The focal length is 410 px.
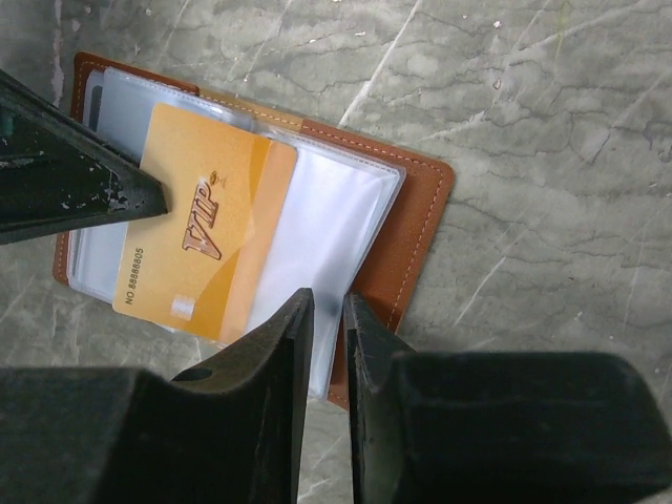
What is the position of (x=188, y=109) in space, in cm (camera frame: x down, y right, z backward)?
(-5.3, -5.9, -15.5)

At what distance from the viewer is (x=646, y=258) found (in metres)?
0.135

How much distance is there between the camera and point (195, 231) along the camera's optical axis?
0.526ft

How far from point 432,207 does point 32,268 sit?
19.9 centimetres

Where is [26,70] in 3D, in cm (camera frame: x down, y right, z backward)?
(-7.8, -14.0, -18.0)

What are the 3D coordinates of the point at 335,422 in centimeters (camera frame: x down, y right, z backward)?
(7.6, -0.4, -18.0)

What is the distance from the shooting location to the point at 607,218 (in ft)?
0.444

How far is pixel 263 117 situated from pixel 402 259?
2.98 inches

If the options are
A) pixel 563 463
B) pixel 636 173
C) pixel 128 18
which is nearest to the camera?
pixel 563 463

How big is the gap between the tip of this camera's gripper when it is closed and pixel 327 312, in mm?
16

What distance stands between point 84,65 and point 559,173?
7.52 inches

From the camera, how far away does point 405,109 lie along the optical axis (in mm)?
144

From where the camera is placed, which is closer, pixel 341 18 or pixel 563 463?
pixel 563 463

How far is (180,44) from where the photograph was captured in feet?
0.523

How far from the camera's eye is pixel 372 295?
0.529ft

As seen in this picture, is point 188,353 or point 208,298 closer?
point 208,298

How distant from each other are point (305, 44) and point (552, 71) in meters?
0.084

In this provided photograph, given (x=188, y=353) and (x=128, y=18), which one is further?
(x=188, y=353)

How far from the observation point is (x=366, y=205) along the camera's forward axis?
146mm

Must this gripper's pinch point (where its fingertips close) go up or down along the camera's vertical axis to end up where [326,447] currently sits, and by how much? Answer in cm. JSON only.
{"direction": "down", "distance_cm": 7.2}

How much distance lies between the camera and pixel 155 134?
0.152 meters

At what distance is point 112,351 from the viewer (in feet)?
0.670

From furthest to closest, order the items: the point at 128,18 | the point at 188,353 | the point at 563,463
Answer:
1. the point at 188,353
2. the point at 128,18
3. the point at 563,463

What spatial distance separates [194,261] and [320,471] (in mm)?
111

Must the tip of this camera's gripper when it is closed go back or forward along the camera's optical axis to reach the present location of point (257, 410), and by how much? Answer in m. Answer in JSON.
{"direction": "back", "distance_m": 0.090}

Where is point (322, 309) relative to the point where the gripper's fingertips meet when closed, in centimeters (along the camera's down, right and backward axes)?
(0.7, -0.5, -1.4)

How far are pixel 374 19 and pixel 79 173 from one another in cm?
11.1
